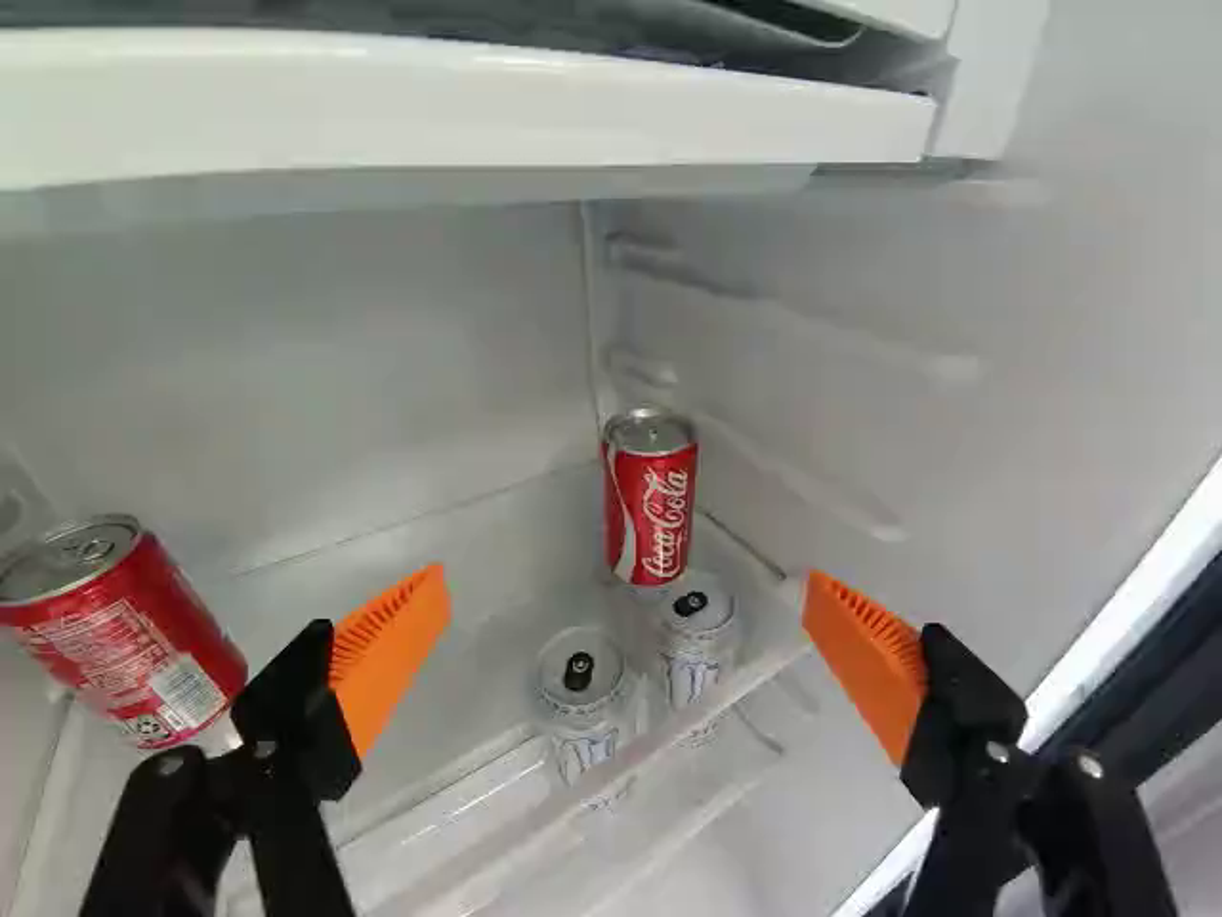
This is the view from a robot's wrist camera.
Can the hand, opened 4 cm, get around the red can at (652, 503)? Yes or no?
no
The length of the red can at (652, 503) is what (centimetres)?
around 11.2 cm
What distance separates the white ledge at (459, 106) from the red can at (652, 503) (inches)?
around 8.2 in
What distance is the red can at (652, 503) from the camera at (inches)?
around 10.3 in
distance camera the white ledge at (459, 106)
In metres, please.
around 0.069 m
